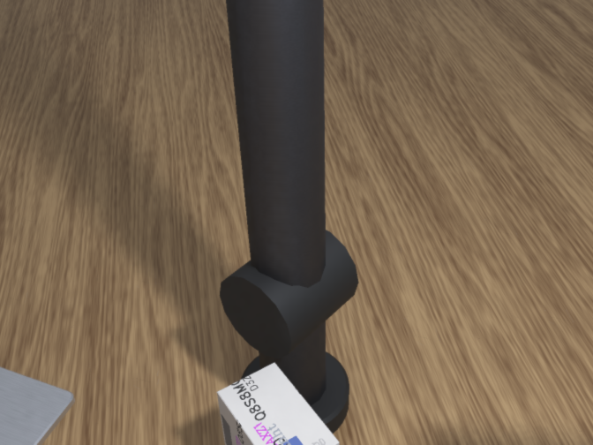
The depth of the surface at (168, 22) is 1712 mm.
Straight-line distance, the surface at (499, 419) to the surface at (315, 64): 485 mm.
The distance from the camera to the surface at (28, 48) exceeds that to the surface at (405, 296) by 652 mm.
The surface at (499, 419) has a depth from the camera of 813 mm.
Given the surface at (341, 43) and the surface at (294, 169), the farther one from the lens is the surface at (341, 43).
The estimated depth of the surface at (315, 64) from the camera is 547 mm.
